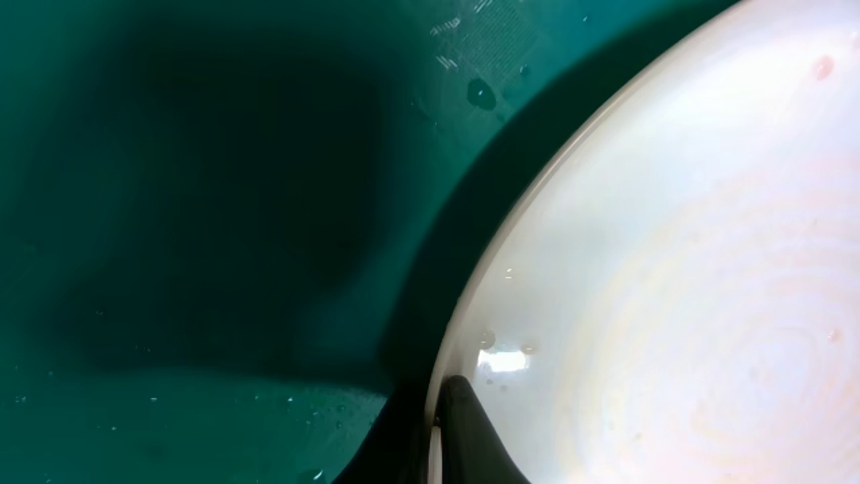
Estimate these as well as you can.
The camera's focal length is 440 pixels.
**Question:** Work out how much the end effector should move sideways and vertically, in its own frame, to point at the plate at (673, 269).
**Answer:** right: 5.4 centimetres, then up: 2.5 centimetres

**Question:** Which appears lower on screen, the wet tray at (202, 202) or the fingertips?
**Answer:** the fingertips

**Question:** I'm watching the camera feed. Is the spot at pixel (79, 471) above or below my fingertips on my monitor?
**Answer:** below

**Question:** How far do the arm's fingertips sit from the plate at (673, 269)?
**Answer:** 6.1 centimetres

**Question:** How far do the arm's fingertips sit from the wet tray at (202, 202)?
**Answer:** 6.1 centimetres

